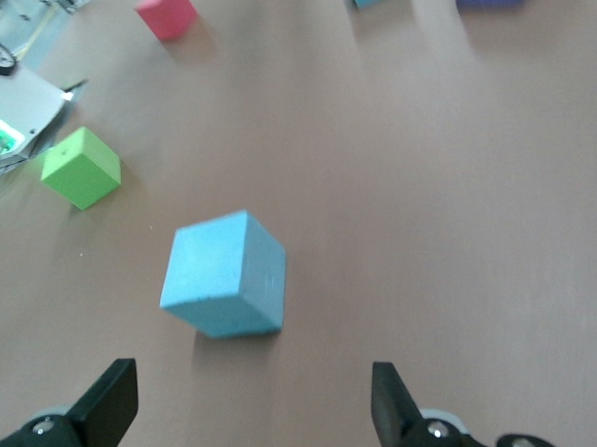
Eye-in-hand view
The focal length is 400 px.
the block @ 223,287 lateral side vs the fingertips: left
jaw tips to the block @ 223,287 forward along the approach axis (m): 0.079
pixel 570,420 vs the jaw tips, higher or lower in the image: lower
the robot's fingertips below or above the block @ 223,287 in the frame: below
